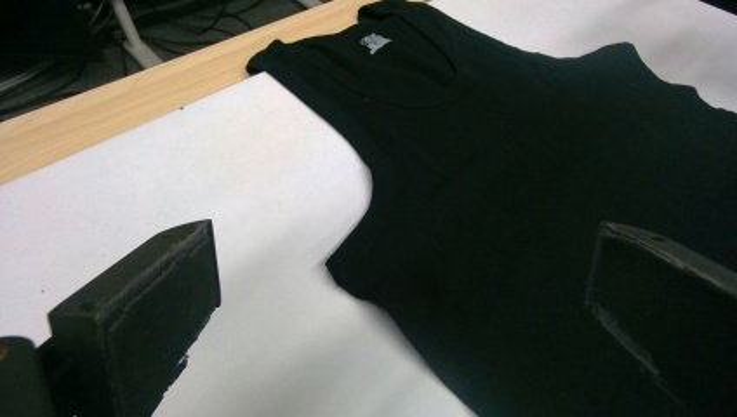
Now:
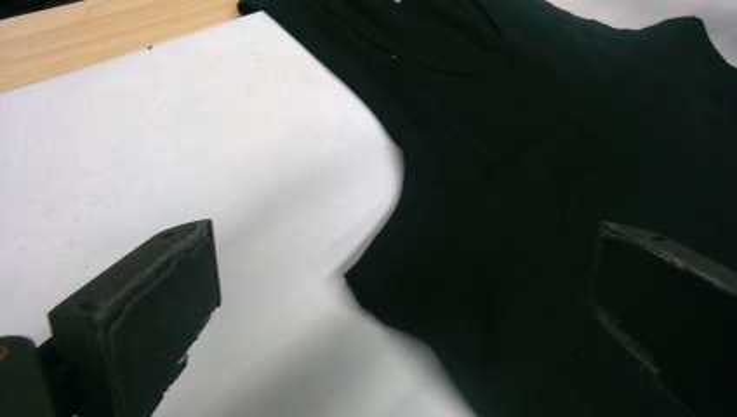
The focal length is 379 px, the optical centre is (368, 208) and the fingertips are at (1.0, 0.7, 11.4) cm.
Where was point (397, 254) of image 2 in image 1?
[365, 247]
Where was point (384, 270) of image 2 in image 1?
[355, 259]
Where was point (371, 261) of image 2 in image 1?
[345, 253]
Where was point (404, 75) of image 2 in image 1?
[375, 113]
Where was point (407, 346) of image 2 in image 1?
[373, 314]
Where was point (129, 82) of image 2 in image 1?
[168, 136]
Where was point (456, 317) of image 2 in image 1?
[410, 291]
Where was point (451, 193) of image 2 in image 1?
[408, 201]
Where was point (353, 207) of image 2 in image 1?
[333, 216]
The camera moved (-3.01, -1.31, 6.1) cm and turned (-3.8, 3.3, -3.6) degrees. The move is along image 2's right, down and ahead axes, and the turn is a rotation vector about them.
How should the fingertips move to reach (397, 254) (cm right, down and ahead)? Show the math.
In image 1: (365, 247)
Lens distortion: small
With the camera's turn undone = (365, 247) rotated by (3.8, -3.3, 3.6) degrees = (342, 221)
Shift in x = 342 - 397 = -55 px
Pixels from centre = 342 - 368 = -26 px
Depth = (focal length * move right - pixels from centre * move ahead) / shift = (379 * (-3.01) - (-26) * 6.1) / (-55) = (-1140.79 - (-158.6)) / (-55) = -982.19 / (-55) = 17.9 cm
Right of the camera = (x - centre x) * depth / focal length = (397 - 368) * 17.9 / 379 = 1.4 cm
Down from the camera = (y - centre y) * depth / focal length = (254 - 208) * 17.9 / 379 = 2.2 cm
From the fingertips = (right, down, depth) - fingertips = (1.4, 2.2, 17.9) - (1.0, 0.7, 11.4) = (0.4, 1.5, 6.5) cm
Between the fingers? no
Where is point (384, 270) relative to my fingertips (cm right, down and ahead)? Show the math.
In image 1: (355, 259)
Lens distortion: small
With the camera's turn undone = (355, 259) rotated by (3.8, -3.3, 3.6) degrees = (331, 232)
Shift in x = 331 - 384 = -53 px
Pixels from centre = 331 - 368 = -37 px
Depth = (focal length * move right - pixels from centre * move ahead) / shift = (379 * (-3.01) - (-37) * 6.1) / (-53) = (-1140.79 - (-225.7)) / (-53) = -915.09 / (-53) = 17.3 cm
Right of the camera = (x - centre x) * depth / focal length = (384 - 368) * 17.3 / 379 = 0.7 cm
Down from the camera = (y - centre y) * depth / focal length = (270 - 208) * 17.3 / 379 = 2.8 cm
From the fingertips = (right, down, depth) - fingertips = (0.7, 2.8, 17.3) - (1.0, 0.7, 11.4) = (-0.3, 2.1, 5.9) cm
Between the fingers? no
